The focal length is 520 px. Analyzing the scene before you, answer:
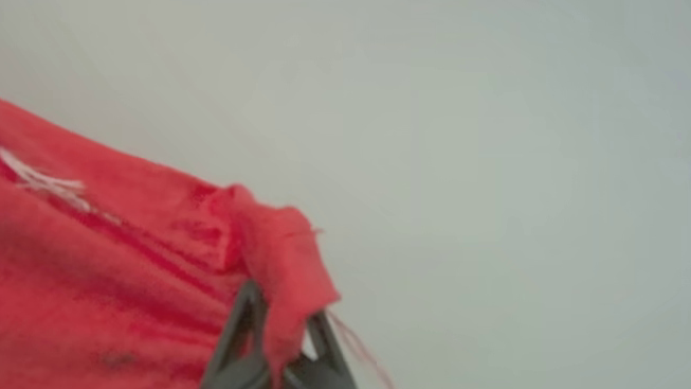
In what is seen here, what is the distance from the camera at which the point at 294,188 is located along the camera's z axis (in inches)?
13.99

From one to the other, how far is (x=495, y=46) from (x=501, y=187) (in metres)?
0.085

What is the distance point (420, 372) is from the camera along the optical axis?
0.398 m

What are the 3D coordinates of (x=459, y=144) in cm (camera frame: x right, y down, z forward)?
(7.0, -3.0, 34.5)

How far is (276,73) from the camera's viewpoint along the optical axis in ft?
1.094

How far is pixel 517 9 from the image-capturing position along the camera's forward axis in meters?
0.324

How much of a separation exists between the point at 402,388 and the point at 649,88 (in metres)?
0.258

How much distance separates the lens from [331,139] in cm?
34.5

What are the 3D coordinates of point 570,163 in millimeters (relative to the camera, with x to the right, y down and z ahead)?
(138, -18, 347)

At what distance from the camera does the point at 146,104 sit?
34.0cm

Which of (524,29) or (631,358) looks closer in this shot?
(524,29)

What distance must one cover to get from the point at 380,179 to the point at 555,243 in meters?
0.123

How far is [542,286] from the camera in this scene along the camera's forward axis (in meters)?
0.372

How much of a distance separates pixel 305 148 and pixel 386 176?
0.056m

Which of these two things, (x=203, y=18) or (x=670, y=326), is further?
(x=670, y=326)

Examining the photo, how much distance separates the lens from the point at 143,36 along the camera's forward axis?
327 mm

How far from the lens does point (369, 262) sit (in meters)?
0.371

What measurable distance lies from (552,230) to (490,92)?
10.0 centimetres

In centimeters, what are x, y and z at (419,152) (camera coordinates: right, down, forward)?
(4.6, -2.6, 34.6)

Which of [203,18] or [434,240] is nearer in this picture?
[203,18]

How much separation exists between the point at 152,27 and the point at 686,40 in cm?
31.1
